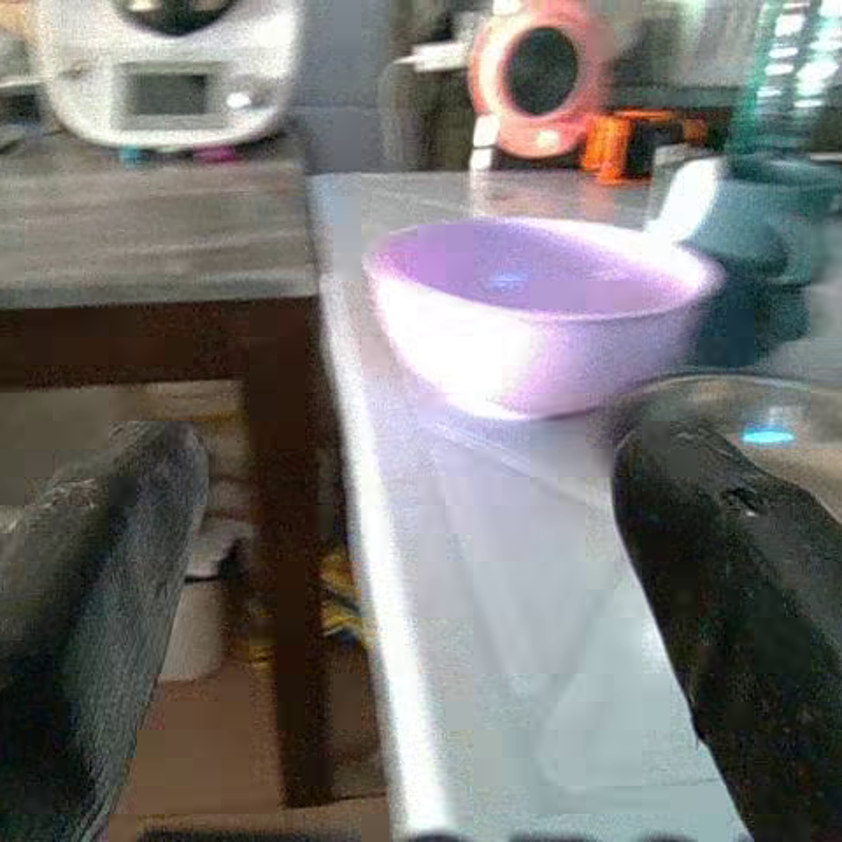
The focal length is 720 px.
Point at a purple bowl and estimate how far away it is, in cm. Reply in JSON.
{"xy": [527, 316], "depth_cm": 25.2}
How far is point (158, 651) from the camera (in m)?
0.08
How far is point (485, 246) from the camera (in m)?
0.36
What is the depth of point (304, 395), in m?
0.55
